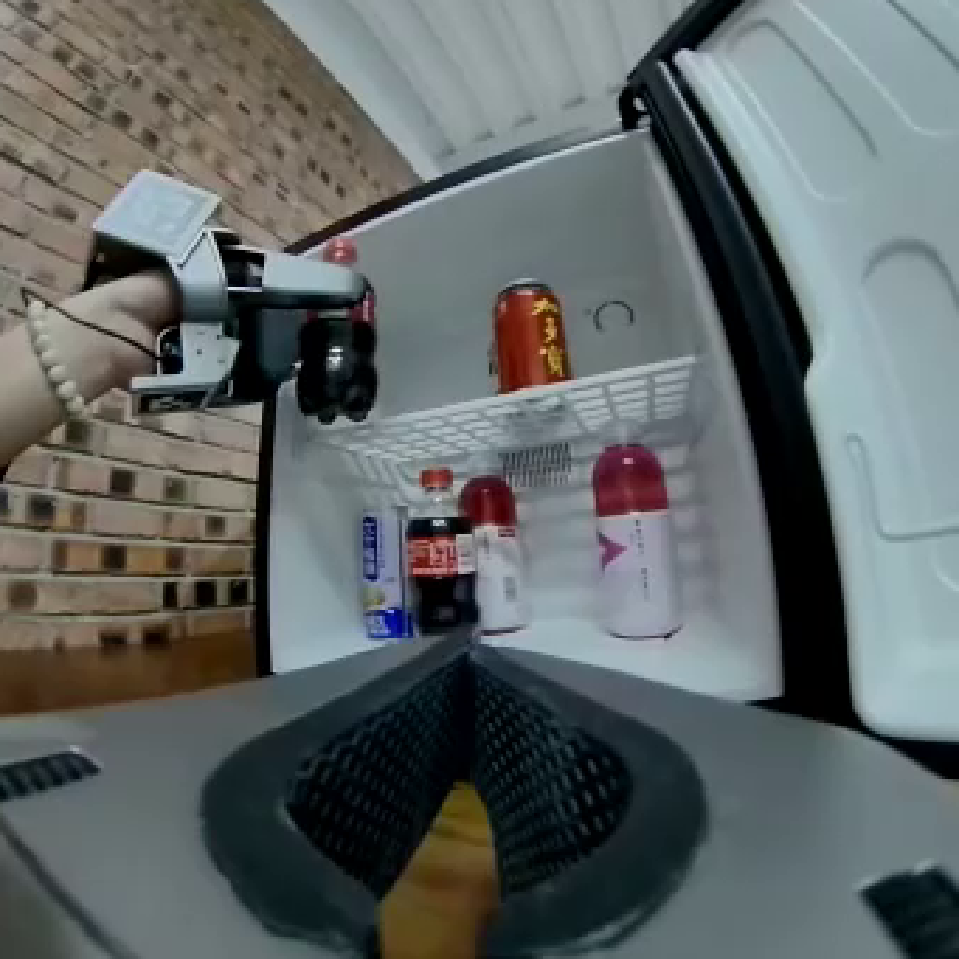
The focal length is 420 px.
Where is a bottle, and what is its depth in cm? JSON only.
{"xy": [639, 589], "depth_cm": 31.8}
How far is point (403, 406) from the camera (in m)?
0.56
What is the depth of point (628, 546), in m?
0.33
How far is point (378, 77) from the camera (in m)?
1.41
